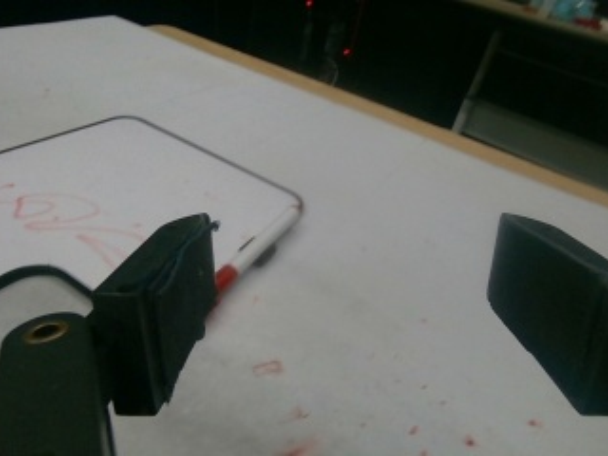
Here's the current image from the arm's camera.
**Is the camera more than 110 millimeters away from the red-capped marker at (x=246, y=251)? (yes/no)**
yes

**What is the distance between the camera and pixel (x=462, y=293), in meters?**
0.273 meters

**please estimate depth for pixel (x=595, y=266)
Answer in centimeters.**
7.0 centimeters

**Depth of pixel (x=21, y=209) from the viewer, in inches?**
10.4 inches

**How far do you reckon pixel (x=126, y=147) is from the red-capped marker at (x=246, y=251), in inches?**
6.2 inches

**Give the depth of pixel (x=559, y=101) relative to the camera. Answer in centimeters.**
142.5 centimeters

